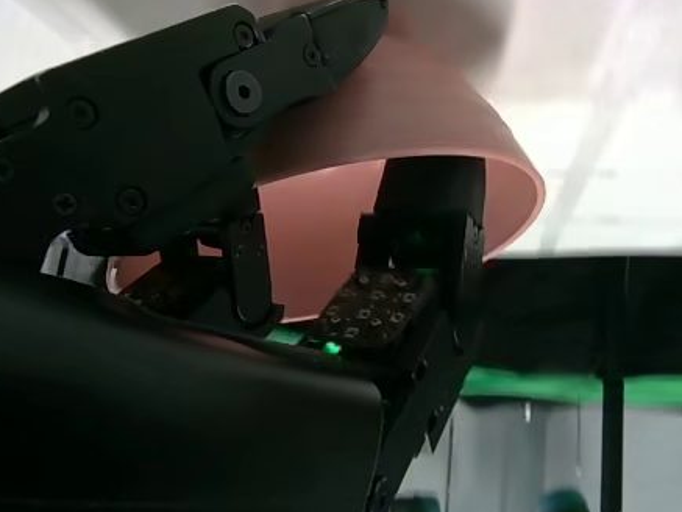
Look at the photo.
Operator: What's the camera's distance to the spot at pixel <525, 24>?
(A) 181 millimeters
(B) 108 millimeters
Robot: A
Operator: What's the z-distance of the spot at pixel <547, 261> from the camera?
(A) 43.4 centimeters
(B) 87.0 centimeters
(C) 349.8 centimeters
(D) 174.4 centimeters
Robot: B
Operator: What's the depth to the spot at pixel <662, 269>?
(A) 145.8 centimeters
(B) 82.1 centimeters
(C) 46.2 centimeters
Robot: B
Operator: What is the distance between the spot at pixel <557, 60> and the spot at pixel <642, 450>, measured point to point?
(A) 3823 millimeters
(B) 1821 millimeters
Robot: B
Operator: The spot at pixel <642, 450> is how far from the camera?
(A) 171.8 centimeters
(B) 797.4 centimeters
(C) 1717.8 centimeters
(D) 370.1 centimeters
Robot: A
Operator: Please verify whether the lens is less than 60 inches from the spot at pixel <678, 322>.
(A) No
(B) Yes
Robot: B
